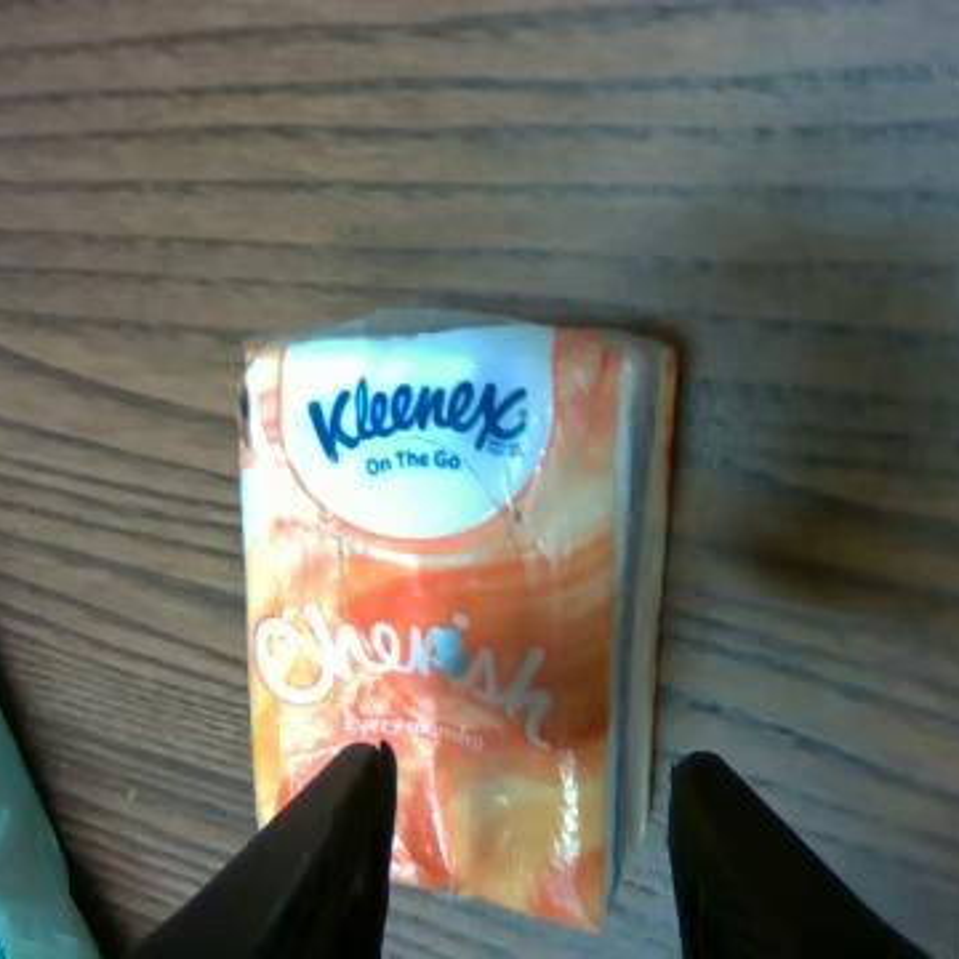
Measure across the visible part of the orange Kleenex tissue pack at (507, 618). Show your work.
Real span ≈ 5.4 cm
Opposite edges: (249, 603), (656, 628)
Apparent span = √((656 - 249)² + (628 - 603)²) = 408 px
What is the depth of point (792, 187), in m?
0.111
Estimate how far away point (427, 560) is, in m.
0.104
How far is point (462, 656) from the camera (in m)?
0.105
